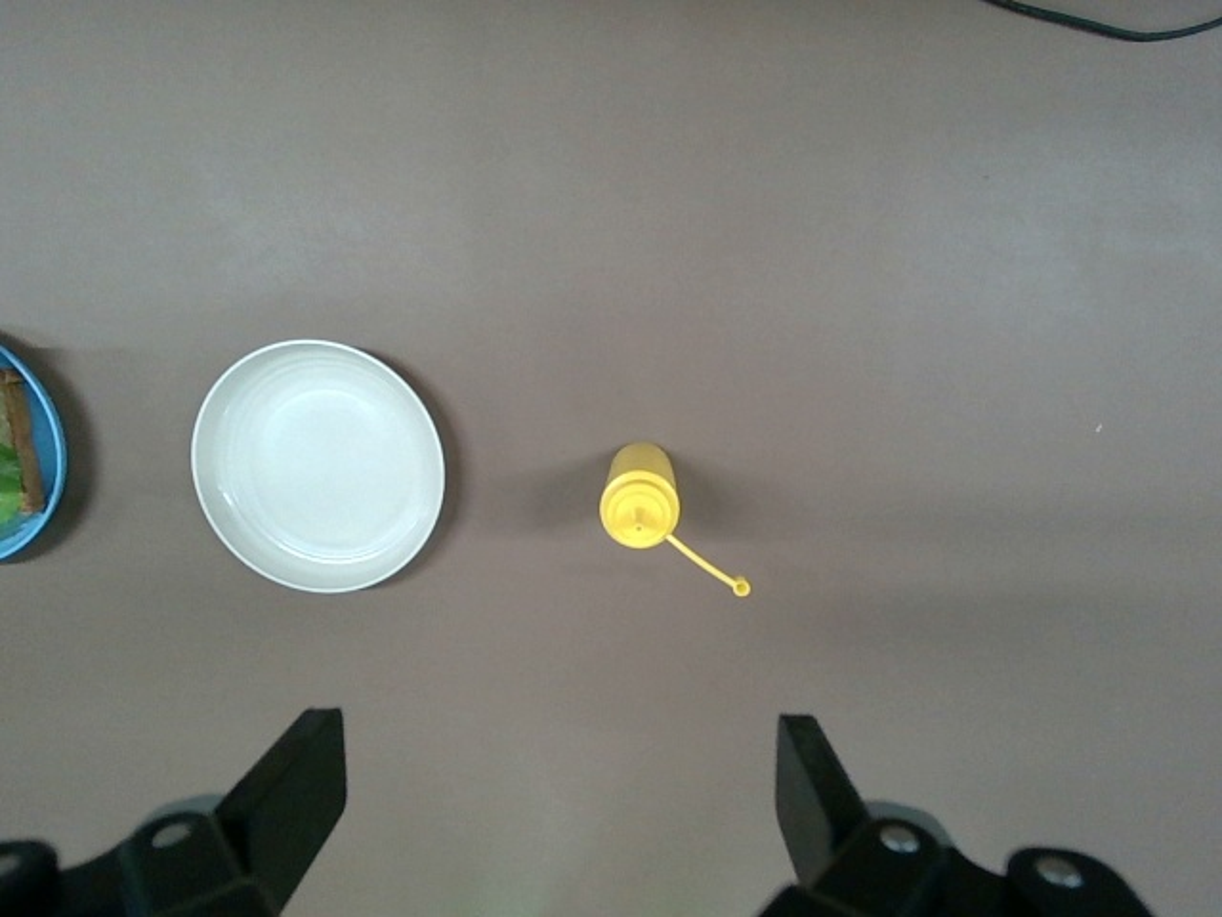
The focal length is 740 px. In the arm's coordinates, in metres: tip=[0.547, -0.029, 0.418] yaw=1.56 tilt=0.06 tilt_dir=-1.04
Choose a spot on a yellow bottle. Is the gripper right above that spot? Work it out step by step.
Yellow bottle: at (638, 507)
Going straight down, the gripper lands at: (617, 492)
Error right in the image ≈ 0.012 m
Error up in the image ≈ -0.008 m
Image right, in the arm's axes = (cos(yaw), sin(yaw)) = (cos(1.56), sin(1.56)) = (0.011, 1.000)
Image up, in the arm's axes = (-sin(yaw), cos(yaw)) = (-1.000, 0.011)
Move = error right × image right + error up × image up = 0.012 × (0.011, 1.000) + (-0.008) × (-1.000, 0.011) = (0.008, 0.012) m
New position = tip + move = (0.547, -0.029) + (0.008, 0.012) = (0.555, -0.017) m
Distance to move = √(0.008² + 0.012²) = 0.014 m
Lined up (within 0.02 m)? 0.014 < 0.02, so yes
